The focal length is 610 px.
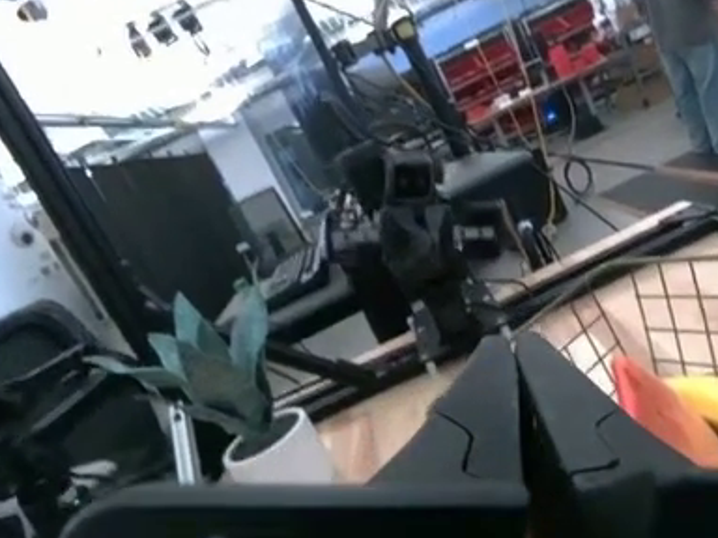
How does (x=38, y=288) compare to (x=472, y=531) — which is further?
(x=38, y=288)

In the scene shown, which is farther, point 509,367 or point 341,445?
point 341,445

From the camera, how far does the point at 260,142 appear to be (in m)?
4.859

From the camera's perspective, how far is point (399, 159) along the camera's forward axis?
65.0cm

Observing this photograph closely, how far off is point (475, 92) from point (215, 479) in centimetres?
460.9

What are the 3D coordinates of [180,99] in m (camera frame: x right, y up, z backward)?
(-1.307, 1.266, -4.721)

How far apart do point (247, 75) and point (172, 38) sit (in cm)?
57.2

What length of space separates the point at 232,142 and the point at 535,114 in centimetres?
248.8

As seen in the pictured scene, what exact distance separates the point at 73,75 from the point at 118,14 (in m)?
0.545

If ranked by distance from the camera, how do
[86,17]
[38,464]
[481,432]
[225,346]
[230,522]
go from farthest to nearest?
[86,17] → [38,464] → [225,346] → [481,432] → [230,522]

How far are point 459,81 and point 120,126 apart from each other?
261.9cm

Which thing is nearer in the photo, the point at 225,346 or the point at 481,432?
the point at 481,432

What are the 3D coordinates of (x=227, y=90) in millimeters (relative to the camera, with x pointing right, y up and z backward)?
(-969, 1347, -4715)

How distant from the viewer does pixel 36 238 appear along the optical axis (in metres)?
4.767

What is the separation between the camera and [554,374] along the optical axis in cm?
8.4

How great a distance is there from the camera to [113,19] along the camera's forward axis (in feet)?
14.872

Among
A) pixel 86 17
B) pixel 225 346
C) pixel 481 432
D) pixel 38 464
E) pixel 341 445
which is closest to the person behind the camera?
pixel 481 432

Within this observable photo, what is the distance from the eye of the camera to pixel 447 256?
2.164ft

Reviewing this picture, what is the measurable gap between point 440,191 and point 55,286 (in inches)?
183.93

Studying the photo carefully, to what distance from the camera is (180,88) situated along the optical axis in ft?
15.411

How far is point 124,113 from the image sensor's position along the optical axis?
470.1cm

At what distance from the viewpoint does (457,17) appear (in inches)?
188.53

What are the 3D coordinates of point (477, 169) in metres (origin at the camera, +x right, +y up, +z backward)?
(0.277, 0.231, -1.372)
